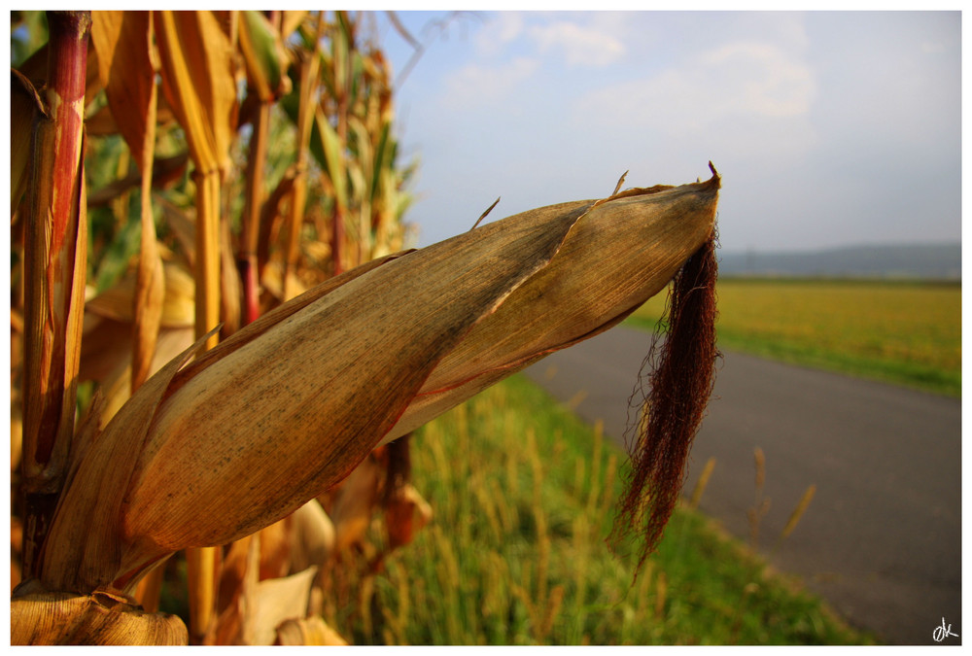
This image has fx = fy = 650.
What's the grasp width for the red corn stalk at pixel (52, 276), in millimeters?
20 millimeters.
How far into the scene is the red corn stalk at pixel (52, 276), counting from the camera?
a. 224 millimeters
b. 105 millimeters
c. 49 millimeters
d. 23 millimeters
a. 224 millimeters
